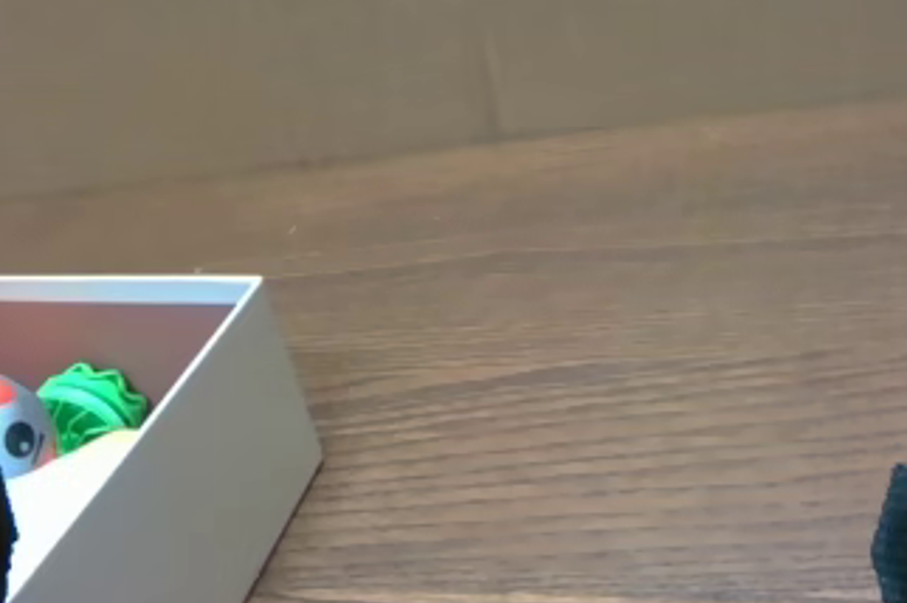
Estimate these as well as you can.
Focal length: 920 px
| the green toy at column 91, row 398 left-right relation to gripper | left |
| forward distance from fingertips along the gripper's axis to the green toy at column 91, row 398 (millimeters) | 229 |
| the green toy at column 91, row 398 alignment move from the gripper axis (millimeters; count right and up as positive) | [-140, -165] |
